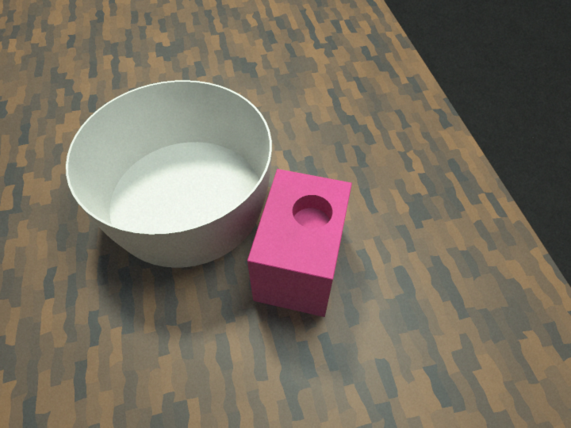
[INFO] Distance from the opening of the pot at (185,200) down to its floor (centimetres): 7.5
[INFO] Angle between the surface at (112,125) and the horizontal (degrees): 84
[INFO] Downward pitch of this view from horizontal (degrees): 56
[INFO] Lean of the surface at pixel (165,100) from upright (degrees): 5
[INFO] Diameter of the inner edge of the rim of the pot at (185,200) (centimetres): 17.2
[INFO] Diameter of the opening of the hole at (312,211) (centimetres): 3.2
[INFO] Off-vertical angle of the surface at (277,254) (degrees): 90
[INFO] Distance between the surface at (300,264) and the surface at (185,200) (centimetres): 17.1
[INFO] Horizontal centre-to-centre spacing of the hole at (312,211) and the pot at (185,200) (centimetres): 13.7
